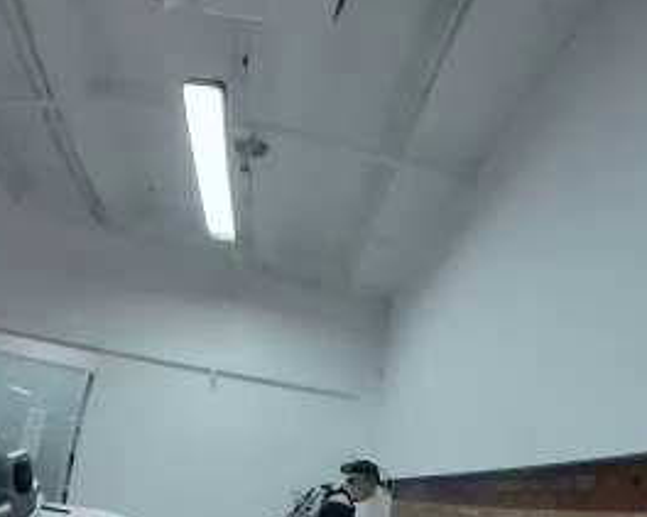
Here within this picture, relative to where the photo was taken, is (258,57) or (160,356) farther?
(160,356)

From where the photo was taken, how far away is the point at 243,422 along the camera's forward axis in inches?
112.75

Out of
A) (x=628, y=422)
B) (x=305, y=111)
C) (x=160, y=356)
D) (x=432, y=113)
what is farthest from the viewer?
(x=160, y=356)

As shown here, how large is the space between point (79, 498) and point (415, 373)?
9.310 feet

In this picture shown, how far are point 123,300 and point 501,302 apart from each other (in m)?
3.20

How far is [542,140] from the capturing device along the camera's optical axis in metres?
1.44

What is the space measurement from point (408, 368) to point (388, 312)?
3.575 feet

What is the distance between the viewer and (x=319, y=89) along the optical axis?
7.222ft

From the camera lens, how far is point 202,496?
2.50 metres

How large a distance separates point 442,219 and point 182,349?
235.8cm

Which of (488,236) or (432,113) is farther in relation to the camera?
(432,113)

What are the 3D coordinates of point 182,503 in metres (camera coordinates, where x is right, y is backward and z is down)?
(-1.199, -2.455, 1.795)

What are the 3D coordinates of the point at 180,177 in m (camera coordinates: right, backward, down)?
(-1.160, -3.160, -0.683)

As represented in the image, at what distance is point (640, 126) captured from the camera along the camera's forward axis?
2.831ft

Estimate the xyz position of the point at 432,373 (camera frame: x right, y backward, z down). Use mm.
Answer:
(609, -1957, 633)

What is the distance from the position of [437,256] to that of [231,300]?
190.9cm

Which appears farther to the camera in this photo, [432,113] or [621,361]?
[432,113]

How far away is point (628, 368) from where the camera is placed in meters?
0.66

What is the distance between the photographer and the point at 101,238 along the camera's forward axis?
3.67 m

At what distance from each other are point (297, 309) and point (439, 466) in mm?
2168

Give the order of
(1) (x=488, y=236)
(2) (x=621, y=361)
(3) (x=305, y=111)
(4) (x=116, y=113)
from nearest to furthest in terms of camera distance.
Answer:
1. (2) (x=621, y=361)
2. (1) (x=488, y=236)
3. (3) (x=305, y=111)
4. (4) (x=116, y=113)

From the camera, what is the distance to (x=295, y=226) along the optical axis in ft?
10.47

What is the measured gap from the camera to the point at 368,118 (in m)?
2.28
